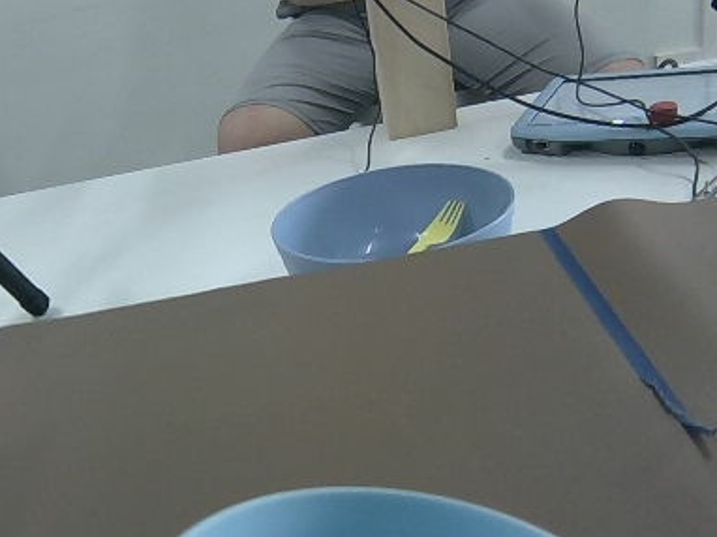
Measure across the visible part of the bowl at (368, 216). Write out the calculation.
Physical size ≈ 19.6 cm
Edge pixels: (272, 234), (514, 190)
Apparent size = √((514 - 272)² + (234 - 190)²) = 246 px
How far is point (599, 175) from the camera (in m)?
0.921
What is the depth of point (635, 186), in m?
0.880
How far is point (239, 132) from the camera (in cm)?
129.4
